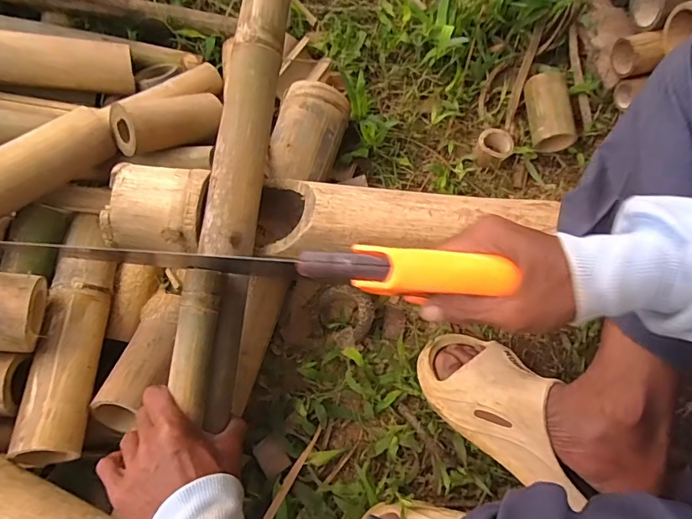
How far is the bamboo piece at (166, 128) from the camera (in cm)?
56.1
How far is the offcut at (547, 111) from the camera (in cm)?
65.3
